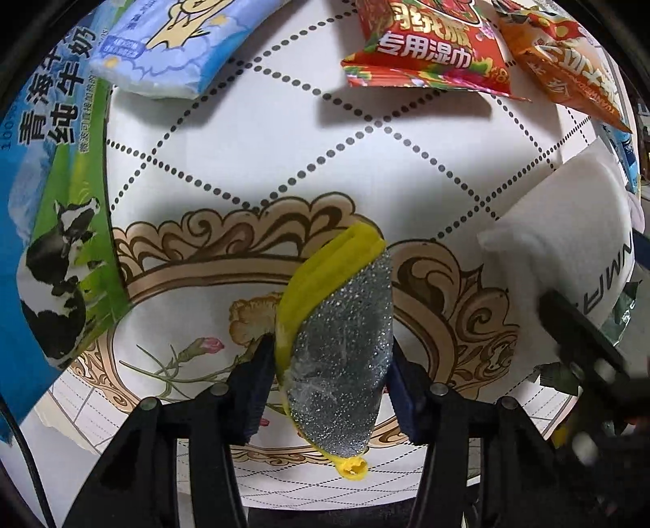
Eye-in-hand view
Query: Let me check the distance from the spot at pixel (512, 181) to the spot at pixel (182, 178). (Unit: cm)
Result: 16.1 centimeters
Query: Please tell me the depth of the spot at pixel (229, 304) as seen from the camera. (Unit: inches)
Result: 4.5 inches
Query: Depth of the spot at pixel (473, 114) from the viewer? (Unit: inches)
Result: 3.3 inches
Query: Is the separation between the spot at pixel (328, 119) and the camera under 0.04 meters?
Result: no
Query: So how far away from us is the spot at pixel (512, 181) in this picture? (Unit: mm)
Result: 96 millimeters
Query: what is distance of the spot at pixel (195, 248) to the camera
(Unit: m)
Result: 0.103 meters
